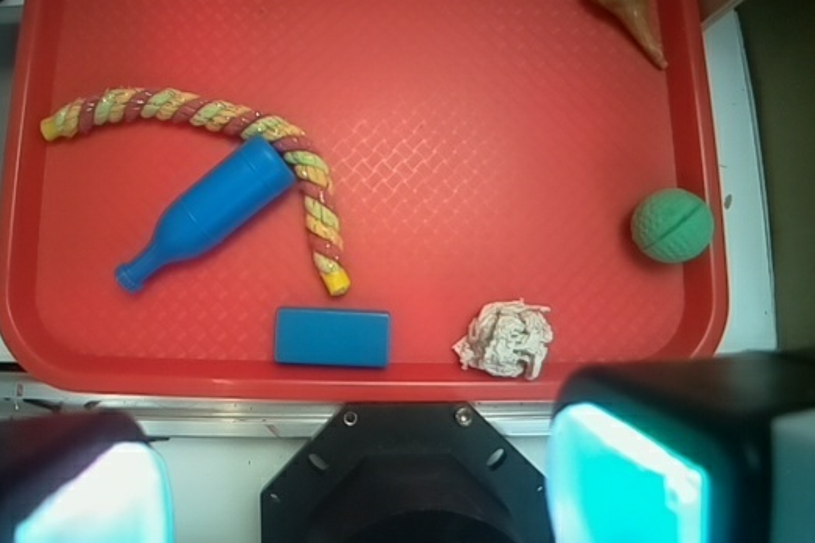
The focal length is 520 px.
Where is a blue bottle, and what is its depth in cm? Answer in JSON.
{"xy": [208, 212], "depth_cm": 26.4}
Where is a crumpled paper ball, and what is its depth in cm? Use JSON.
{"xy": [506, 337], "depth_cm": 25.7}
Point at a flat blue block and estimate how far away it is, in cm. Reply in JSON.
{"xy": [333, 337], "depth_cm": 27.1}
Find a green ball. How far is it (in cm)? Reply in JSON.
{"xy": [670, 224], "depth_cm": 27.0}
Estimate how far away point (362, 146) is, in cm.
29.8
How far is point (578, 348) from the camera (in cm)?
28.9
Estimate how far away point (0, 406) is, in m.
0.28
